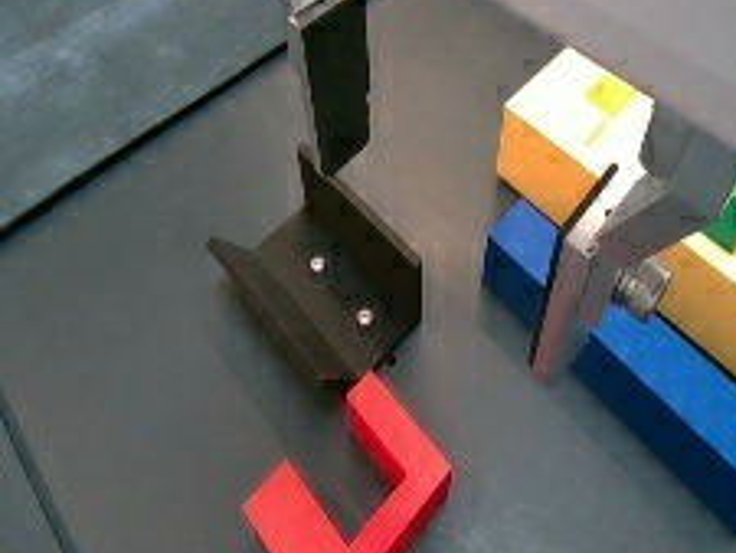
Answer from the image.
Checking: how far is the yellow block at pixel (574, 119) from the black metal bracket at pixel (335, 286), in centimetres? 19.5
